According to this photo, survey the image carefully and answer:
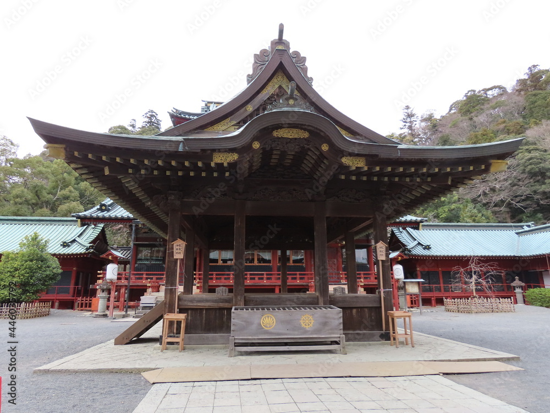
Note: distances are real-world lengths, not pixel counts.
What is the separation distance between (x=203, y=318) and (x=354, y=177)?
14.1 feet

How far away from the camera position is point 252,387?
14.0 ft

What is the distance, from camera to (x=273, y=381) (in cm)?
451

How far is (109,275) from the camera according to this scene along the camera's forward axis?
50.7 ft

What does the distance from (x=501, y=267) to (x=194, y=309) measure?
24.2 meters

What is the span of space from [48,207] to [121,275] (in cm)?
2244

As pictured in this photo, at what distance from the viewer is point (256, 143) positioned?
5742 mm

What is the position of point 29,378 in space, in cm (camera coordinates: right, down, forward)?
(-384, 268, 504)

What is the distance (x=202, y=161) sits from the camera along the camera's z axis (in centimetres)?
589

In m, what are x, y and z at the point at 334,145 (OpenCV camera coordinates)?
(1.07, -1.11, 5.82)

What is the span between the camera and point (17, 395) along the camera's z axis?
14.0ft

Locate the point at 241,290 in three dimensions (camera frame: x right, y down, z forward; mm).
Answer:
(-701, 1738, 6668)

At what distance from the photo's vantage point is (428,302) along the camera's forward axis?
71.8ft

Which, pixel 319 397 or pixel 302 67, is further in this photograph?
pixel 302 67

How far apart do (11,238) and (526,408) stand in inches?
1044

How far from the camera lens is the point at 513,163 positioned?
3338 cm

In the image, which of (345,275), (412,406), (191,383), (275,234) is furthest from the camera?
(345,275)

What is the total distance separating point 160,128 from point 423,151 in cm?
5789

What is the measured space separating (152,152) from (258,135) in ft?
6.33

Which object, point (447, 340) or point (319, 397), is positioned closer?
point (319, 397)

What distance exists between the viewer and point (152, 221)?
10.0 m

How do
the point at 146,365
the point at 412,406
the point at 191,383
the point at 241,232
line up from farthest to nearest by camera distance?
1. the point at 241,232
2. the point at 146,365
3. the point at 191,383
4. the point at 412,406

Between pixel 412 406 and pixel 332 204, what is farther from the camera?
pixel 332 204
